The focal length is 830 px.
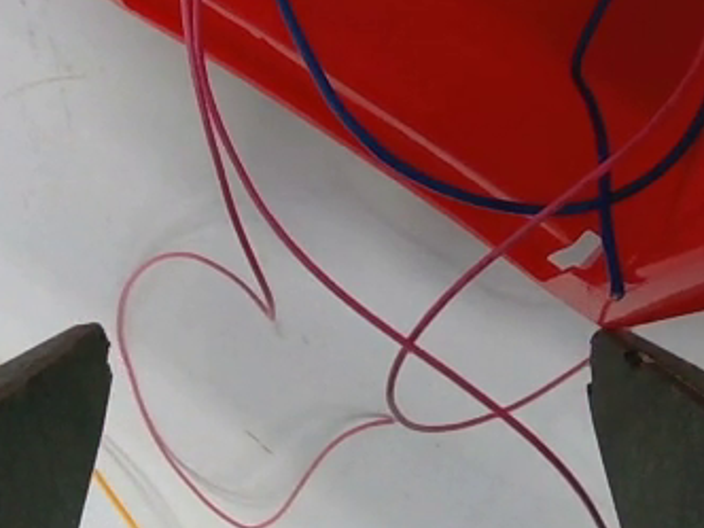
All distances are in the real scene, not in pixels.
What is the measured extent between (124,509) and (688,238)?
0.226 meters

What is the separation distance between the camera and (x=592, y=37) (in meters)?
0.151

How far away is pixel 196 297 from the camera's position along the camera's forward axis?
8.79 inches

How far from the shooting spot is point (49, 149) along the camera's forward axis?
0.224 metres

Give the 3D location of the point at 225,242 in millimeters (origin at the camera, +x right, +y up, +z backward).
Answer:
(-32, 5, -212)

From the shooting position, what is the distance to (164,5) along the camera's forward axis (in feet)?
0.464

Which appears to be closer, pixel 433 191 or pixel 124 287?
pixel 433 191

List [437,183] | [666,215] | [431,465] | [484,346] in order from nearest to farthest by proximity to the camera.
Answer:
[666,215], [437,183], [484,346], [431,465]

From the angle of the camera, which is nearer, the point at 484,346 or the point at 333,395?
the point at 484,346

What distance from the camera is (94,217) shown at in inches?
8.94

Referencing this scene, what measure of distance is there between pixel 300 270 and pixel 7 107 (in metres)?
0.094

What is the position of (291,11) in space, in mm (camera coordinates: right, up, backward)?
(-10, 41, -133)

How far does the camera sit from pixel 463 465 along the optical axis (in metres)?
0.209

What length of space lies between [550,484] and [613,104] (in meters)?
0.097

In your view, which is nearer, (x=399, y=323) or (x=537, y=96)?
(x=537, y=96)

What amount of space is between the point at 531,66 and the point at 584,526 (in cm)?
11.4

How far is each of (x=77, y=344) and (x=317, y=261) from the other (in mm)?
78

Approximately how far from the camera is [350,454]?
0.729ft

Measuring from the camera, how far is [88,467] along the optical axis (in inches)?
5.50

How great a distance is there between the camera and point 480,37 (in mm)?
153

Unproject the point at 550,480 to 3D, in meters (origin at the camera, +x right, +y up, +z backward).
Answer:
(0.048, -0.052, -0.200)

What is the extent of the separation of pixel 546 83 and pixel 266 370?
4.42 inches

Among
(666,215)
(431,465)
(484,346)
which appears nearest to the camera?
(666,215)
